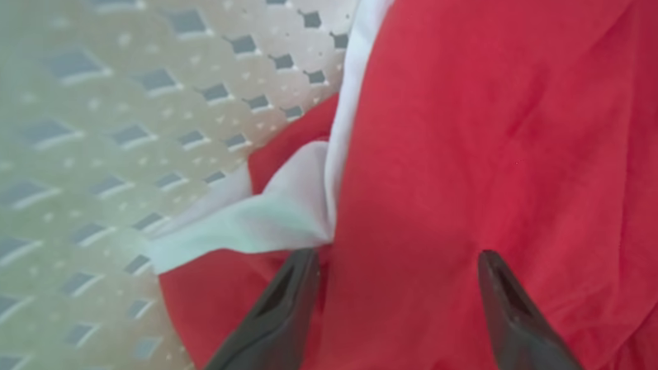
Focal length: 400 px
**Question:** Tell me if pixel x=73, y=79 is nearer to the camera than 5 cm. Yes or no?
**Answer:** No.

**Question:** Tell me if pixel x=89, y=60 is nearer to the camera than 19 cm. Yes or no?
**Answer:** Yes.

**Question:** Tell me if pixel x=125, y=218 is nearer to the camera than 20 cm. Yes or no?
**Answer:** Yes.

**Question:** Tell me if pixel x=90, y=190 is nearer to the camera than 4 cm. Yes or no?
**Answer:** No.

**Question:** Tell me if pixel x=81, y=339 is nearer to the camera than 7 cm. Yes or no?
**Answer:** No.

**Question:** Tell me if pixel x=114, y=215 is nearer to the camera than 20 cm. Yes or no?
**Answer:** Yes.

